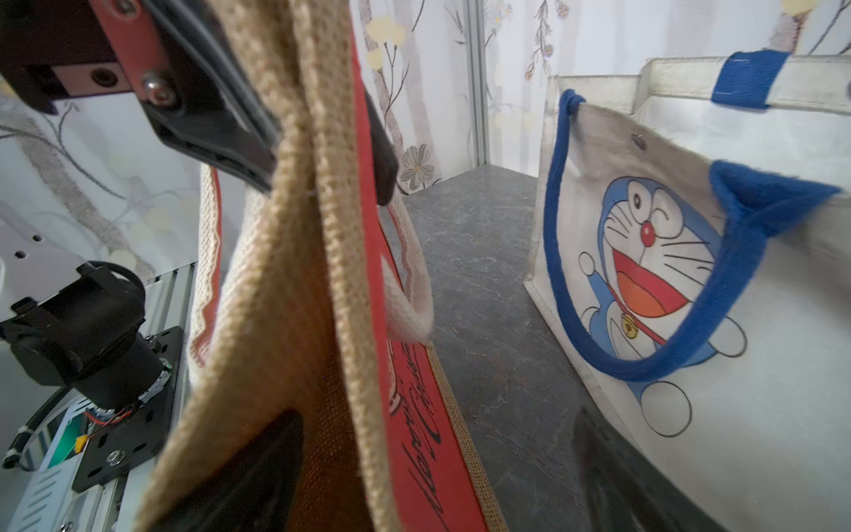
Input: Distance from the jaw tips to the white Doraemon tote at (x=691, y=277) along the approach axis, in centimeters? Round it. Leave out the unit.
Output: 10
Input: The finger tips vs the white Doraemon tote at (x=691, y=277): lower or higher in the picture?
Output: lower
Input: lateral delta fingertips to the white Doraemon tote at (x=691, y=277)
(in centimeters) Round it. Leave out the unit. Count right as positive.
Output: +16
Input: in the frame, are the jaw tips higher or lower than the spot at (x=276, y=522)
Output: higher
